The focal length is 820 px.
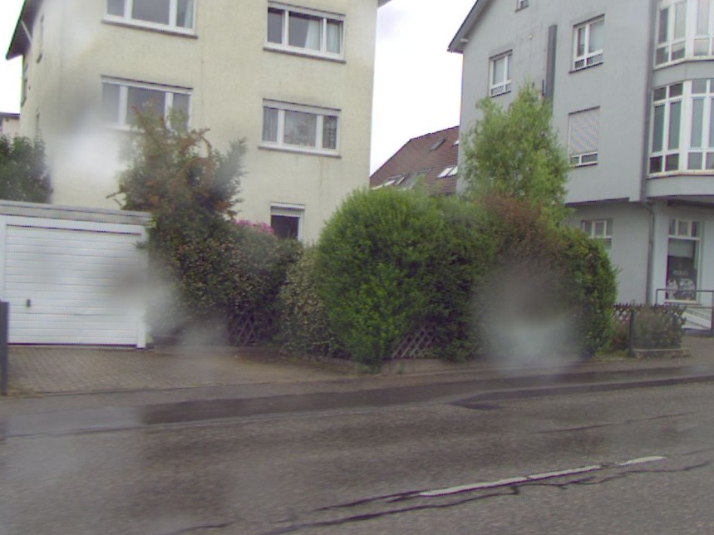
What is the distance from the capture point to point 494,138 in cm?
2030

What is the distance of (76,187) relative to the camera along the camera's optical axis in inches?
809

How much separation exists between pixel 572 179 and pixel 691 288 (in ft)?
15.7

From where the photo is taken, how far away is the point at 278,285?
51.3ft

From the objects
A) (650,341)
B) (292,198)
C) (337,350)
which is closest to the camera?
(337,350)

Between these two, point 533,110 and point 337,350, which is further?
point 533,110

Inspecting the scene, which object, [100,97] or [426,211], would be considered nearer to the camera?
[426,211]

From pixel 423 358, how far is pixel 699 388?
399 cm

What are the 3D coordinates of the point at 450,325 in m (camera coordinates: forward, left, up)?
(13.47, -1.49, -0.90)

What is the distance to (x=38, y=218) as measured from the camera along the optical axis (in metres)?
13.7

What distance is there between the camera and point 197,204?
15.1 metres

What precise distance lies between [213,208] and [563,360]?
271 inches

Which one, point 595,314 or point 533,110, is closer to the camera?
point 595,314

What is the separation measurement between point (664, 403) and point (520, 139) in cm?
1075

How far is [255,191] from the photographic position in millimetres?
22903

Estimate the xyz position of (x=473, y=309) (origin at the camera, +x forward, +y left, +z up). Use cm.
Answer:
(1385, -189, -68)

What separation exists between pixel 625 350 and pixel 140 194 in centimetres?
975

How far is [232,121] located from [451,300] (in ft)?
37.5

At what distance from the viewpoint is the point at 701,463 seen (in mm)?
7292

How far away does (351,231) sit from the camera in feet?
42.3

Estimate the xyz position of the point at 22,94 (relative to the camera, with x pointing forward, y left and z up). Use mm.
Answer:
(29336, 12376, 6160)

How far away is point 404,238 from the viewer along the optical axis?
41.3ft

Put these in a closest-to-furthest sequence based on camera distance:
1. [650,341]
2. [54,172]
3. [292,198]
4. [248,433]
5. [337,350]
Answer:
1. [337,350]
2. [248,433]
3. [650,341]
4. [54,172]
5. [292,198]
